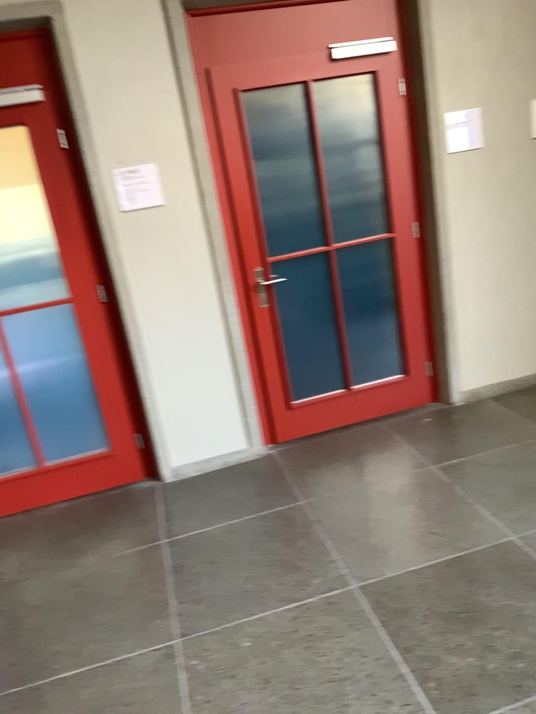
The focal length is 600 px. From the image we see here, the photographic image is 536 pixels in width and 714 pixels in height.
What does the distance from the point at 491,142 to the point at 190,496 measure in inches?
104

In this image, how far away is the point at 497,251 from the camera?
3609 millimetres

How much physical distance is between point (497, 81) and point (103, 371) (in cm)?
273

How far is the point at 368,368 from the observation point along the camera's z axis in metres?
3.66

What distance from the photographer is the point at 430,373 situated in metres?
3.75

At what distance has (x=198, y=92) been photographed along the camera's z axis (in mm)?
3023

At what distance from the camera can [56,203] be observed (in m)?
3.00

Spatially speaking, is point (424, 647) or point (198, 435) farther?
point (198, 435)

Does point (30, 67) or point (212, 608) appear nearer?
point (212, 608)

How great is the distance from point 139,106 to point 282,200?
88 centimetres

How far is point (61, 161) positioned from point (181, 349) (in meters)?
1.12

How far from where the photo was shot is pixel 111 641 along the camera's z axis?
7.25 feet

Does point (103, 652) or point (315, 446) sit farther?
point (315, 446)

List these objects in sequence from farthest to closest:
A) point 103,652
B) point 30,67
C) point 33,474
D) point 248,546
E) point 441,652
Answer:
point 33,474 > point 30,67 > point 248,546 > point 103,652 > point 441,652

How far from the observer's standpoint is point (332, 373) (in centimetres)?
361

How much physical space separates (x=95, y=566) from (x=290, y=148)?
2339 millimetres

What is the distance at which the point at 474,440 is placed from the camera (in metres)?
3.25

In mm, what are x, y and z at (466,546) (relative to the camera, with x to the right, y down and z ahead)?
(796, 775, 2404)

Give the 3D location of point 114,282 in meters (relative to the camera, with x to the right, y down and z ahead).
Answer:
(-0.81, -0.38, 3.11)

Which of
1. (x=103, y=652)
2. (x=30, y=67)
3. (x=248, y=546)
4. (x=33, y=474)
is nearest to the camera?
(x=103, y=652)

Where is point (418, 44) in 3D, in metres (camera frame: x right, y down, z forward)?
(0.80, -1.66, 3.19)

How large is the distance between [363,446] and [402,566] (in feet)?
3.58

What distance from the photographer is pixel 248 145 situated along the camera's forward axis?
10.3ft
